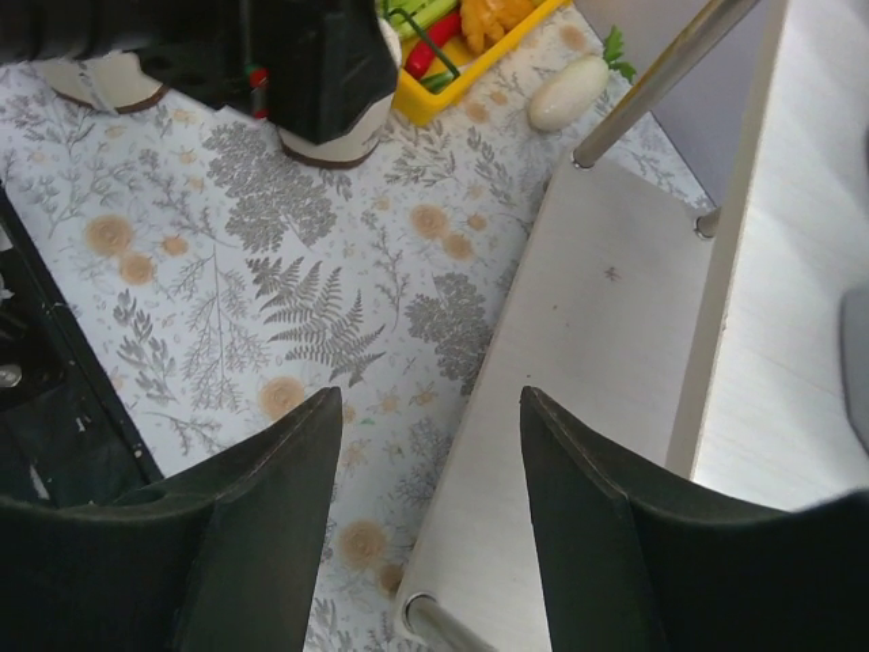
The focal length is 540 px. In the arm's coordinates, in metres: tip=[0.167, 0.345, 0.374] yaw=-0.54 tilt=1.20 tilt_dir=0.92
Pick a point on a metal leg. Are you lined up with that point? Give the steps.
Metal leg: pixel (661, 68)
Where the gripper would land if lowered vertically: (331, 470)
Gap right in the picture ≈ 0.232 m
Gap up in the picture ≈ 0.311 m
Picture right, in the arm's axes = (cos(yaw), sin(yaw)) = (cos(-0.54), sin(-0.54)) = (0.858, -0.514)
Picture up, in the arm's axes = (-sin(yaw), cos(yaw)) = (0.514, 0.858)
Move = gap right × picture right + gap up × picture up = 0.232 × (0.858, -0.514) + 0.311 × (0.514, 0.858) = (0.359, 0.148) m
New position = tip + move = (0.167, 0.345) + (0.359, 0.148) = (0.526, 0.493) m
Distance to move = √(0.359² + 0.148²) = 0.388 m
Lined up (within 0.02 m)? 0.388 ≥ 0.02, so no
